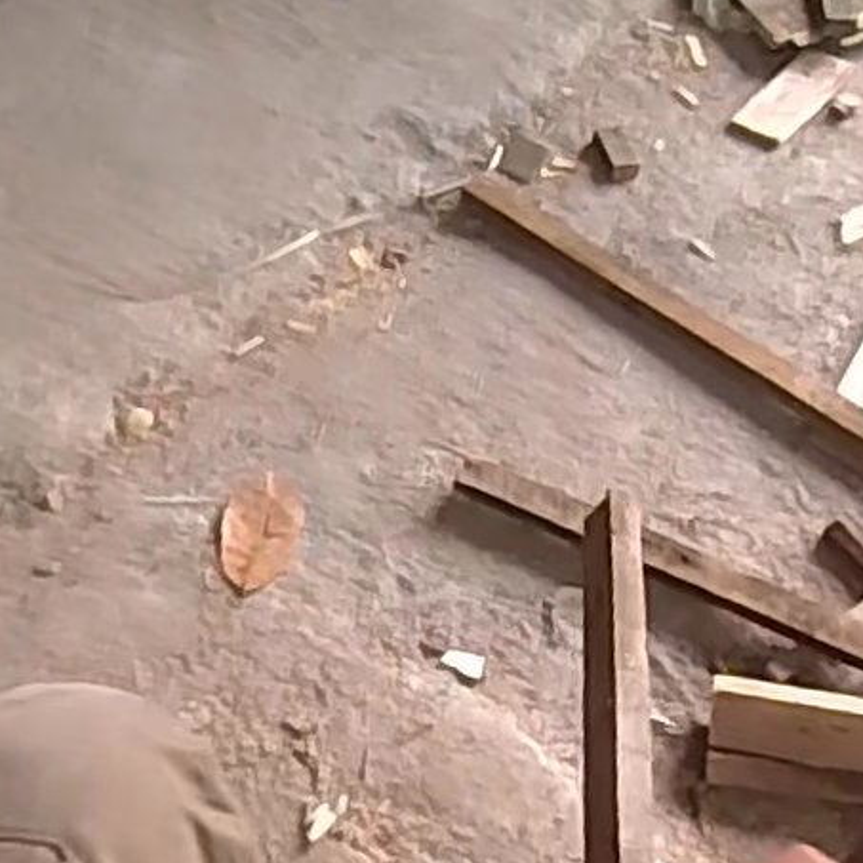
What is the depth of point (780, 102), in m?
1.421
